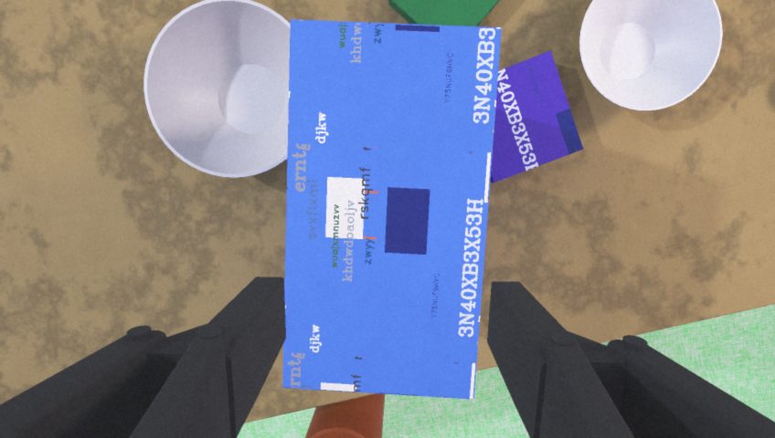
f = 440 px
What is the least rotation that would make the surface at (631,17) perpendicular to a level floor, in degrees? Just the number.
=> 46
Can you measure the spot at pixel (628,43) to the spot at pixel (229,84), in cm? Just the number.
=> 39.9
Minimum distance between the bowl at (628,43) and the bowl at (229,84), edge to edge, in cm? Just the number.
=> 23.7
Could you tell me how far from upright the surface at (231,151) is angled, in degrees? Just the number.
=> 45
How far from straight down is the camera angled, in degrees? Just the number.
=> 7
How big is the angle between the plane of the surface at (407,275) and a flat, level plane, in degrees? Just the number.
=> 0
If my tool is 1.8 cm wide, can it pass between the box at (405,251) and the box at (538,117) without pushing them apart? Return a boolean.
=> False
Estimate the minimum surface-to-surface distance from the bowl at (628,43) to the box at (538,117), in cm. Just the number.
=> 2.1
